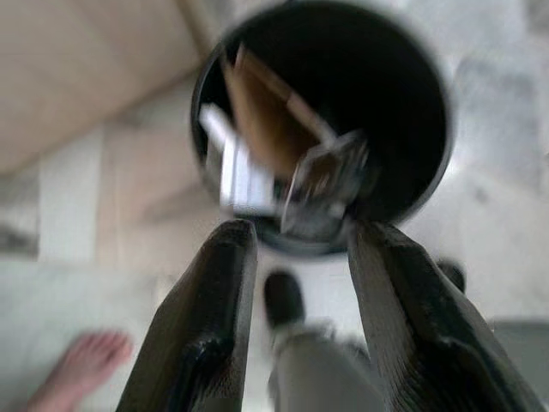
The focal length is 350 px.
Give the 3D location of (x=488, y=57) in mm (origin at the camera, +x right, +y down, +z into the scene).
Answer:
(408, -287, 665)

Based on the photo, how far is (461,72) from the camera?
2.174 ft

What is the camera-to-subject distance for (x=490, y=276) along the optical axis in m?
0.620

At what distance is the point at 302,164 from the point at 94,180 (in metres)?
0.443

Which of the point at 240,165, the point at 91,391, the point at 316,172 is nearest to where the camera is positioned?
the point at 240,165

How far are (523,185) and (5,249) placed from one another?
97.3cm

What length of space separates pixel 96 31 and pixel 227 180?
25.3 cm

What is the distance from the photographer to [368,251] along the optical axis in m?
0.082

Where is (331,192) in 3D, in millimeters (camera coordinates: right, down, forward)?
(77, -19, 492)

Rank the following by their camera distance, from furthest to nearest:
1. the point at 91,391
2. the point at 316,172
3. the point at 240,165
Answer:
1. the point at 91,391
2. the point at 316,172
3. the point at 240,165

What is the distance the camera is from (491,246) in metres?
0.626

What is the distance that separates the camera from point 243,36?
0.397m

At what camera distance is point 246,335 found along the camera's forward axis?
0.071 metres

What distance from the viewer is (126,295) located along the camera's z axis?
63.7 cm

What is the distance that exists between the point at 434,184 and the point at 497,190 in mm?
367

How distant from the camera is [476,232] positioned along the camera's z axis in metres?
0.629

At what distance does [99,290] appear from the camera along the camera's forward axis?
2.096 ft

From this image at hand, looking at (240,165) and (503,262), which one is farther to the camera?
(503,262)

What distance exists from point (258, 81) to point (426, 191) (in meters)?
0.227

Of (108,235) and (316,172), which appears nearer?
(316,172)

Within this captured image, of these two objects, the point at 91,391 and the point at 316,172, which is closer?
the point at 316,172

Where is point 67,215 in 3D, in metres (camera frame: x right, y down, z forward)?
(-0.394, 0.018, 0.652)

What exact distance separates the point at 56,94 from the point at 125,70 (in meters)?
0.098
